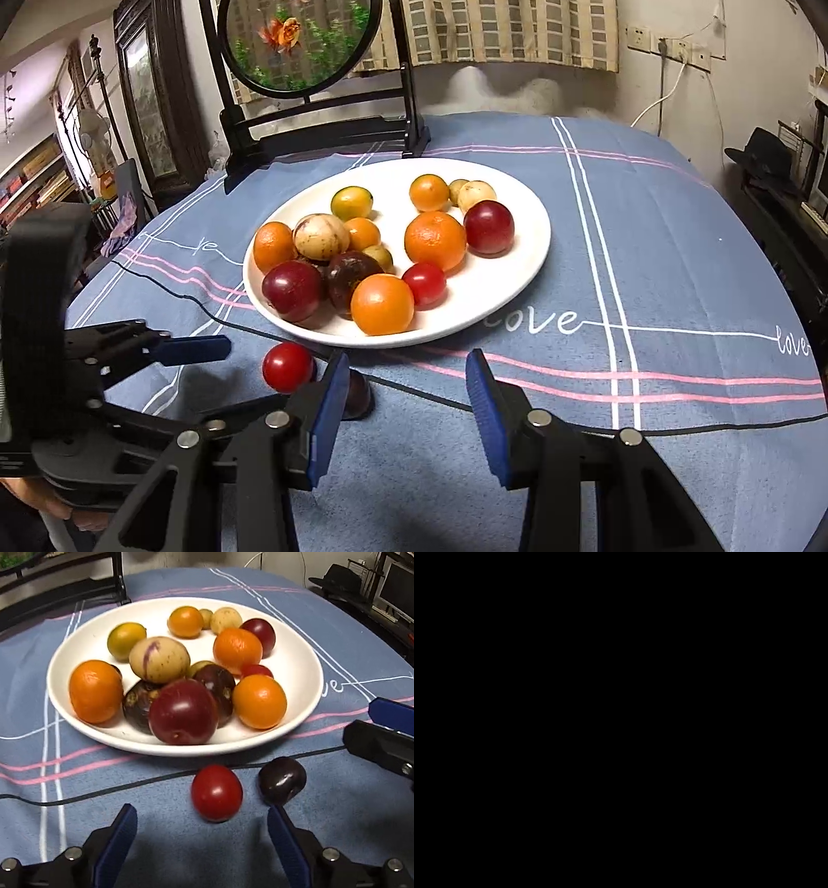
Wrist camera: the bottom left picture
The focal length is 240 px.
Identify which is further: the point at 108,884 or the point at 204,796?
the point at 204,796

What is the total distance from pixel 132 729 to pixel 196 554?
3.409 feet

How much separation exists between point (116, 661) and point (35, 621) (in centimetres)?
28.1

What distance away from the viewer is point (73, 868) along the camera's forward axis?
5.8 cm

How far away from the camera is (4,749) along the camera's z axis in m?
0.151

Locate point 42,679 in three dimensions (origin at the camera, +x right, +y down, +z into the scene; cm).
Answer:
(-17.9, -5.0, 21.3)

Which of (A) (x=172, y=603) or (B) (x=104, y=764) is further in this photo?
(A) (x=172, y=603)

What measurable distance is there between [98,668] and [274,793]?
136mm

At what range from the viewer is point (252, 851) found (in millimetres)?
122

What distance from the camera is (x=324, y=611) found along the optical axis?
375 millimetres

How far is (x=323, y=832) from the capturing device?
130 mm

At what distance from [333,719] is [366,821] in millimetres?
96

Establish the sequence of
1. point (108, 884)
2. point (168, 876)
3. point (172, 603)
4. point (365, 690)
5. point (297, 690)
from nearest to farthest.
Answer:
point (108, 884), point (168, 876), point (297, 690), point (365, 690), point (172, 603)

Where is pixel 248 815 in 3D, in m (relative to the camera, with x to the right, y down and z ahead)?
(0.026, 0.058, 0.137)

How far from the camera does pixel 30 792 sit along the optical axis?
0.132m

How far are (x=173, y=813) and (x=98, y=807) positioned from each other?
0.164 ft

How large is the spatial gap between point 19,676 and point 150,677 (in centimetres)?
19.7

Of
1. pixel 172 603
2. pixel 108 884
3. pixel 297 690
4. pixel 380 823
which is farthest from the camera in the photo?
pixel 172 603

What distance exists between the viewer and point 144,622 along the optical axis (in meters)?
0.276

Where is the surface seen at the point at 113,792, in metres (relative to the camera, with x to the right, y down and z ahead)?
(-0.060, 0.046, 0.140)

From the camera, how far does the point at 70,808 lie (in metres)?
0.130

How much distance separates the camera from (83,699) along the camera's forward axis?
13.8 cm

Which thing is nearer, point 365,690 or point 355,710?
point 355,710
